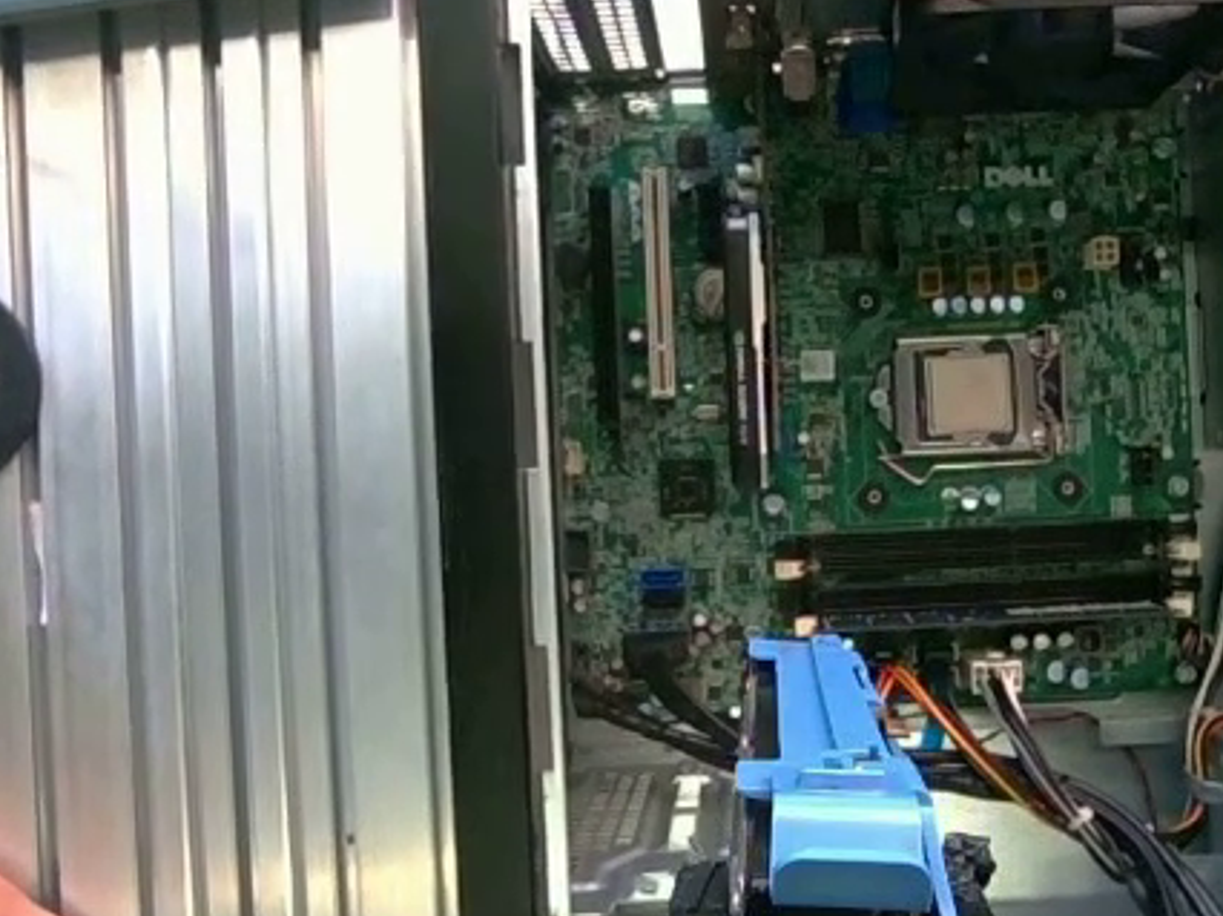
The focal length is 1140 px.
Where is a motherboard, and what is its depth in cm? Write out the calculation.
Location: (879, 389)
Edges: (868, 132), (876, 655)
Span in pixels = sqrt((876 - 868)^2 + (655 - 132)^2) = 523 px
Actual span ≈ 20.0 cm
Distance = focal length * actual span / span in pixels = 1140 * 20.0 / 523 = 43.6 cm
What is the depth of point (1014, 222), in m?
0.435
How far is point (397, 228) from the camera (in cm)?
45.2
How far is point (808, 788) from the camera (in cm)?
13.4
